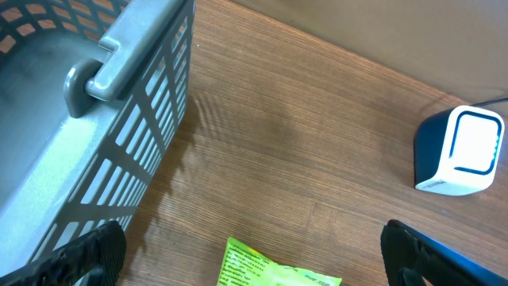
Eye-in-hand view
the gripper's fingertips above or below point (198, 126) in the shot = below
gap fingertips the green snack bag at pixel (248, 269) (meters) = 0.24
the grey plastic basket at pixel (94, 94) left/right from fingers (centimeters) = left 7
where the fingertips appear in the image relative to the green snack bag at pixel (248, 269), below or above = above
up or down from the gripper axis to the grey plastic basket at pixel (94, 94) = up
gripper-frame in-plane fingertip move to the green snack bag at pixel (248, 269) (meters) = left 0.01; down 0.20
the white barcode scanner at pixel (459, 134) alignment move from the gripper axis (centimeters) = right 29; down 7
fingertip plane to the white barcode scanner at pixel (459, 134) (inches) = 10
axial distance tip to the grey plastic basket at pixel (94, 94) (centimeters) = 4
